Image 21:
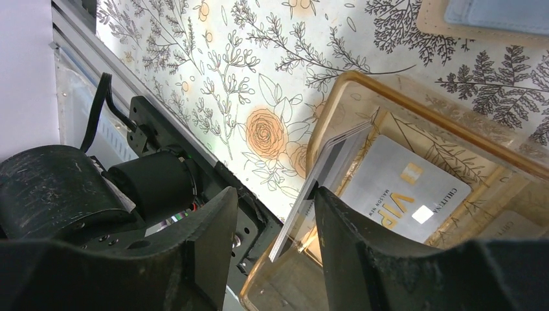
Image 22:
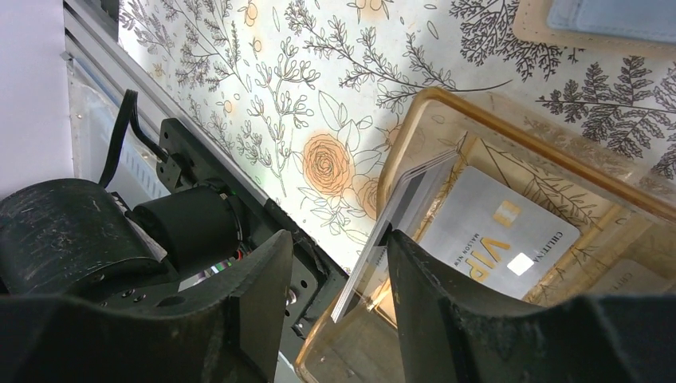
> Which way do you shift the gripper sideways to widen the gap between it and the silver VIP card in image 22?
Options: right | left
left
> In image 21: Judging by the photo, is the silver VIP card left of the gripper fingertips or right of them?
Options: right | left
right
